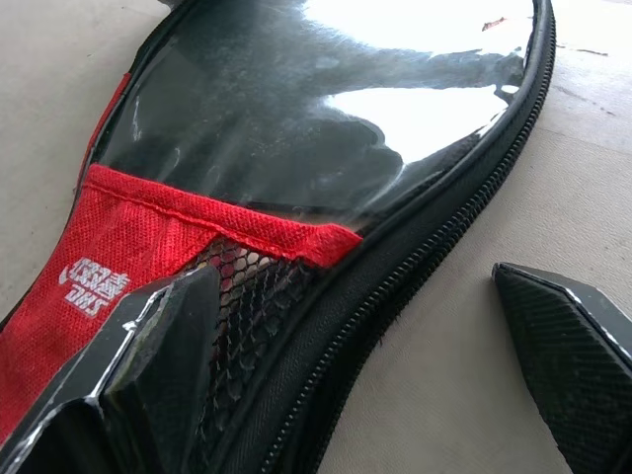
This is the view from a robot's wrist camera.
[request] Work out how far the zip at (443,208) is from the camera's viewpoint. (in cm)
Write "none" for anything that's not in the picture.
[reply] 9.3 cm
